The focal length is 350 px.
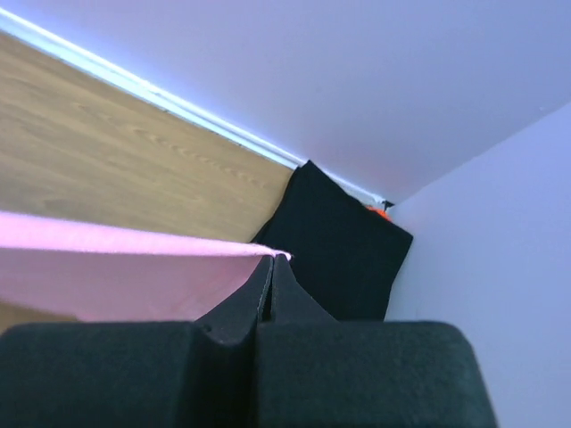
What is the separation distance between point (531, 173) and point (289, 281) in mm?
510

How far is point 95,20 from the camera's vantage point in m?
0.551

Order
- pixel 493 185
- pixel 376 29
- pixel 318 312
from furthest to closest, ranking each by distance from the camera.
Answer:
pixel 493 185
pixel 376 29
pixel 318 312

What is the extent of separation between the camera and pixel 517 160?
515 millimetres

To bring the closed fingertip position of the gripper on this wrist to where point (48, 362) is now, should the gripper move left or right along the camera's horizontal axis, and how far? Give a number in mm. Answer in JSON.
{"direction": "left", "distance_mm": 17}

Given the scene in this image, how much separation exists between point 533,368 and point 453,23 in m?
0.411

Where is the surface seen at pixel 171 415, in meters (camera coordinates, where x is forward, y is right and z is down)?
(0.032, -0.010, 0.018)

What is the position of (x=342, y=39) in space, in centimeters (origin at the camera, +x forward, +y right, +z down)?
(48.4, 7.6, -24.4)

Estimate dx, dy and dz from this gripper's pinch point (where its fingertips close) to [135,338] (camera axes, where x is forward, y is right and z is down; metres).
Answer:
(-0.116, -0.009, -0.008)

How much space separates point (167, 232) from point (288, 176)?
0.254m

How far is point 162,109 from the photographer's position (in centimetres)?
61.8

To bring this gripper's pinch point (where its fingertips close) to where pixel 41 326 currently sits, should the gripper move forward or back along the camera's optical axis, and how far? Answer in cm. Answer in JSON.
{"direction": "back", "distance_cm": 11.5}

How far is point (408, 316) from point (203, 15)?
0.564 meters

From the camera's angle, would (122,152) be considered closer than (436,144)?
Yes

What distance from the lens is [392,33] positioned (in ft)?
1.502

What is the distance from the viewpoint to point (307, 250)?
59.2cm

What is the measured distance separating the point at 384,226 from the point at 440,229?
9.9 cm

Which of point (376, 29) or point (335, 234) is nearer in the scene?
point (376, 29)

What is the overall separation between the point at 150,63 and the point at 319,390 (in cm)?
67.7

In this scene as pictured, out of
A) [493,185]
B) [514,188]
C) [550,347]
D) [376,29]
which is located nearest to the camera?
[550,347]

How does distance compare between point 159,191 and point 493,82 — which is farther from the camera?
point 159,191

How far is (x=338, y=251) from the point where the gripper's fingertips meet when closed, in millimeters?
481

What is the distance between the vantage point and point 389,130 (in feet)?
1.970

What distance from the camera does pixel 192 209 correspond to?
573 mm

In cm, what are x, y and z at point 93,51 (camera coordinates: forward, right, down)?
(60.0, -33.4, -28.5)

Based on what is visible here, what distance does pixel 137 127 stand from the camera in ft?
1.917

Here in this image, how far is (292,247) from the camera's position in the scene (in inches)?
22.91
